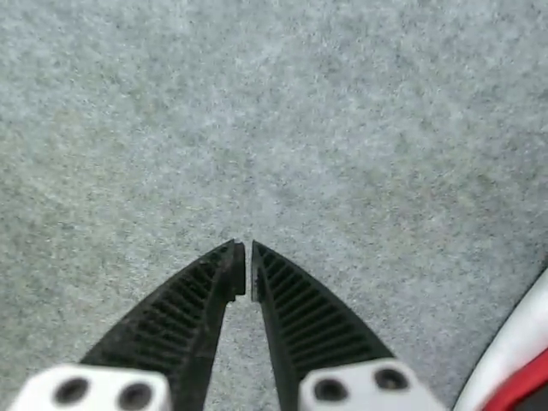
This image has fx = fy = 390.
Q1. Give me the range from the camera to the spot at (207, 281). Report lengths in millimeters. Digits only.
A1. 113

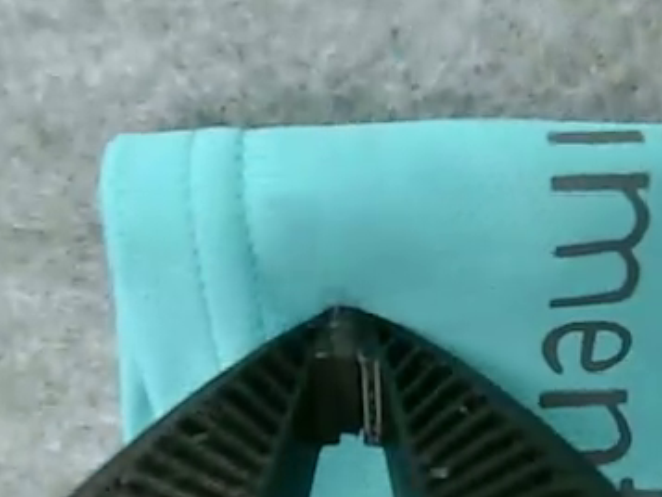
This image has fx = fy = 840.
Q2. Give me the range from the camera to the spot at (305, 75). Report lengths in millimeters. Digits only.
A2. 116

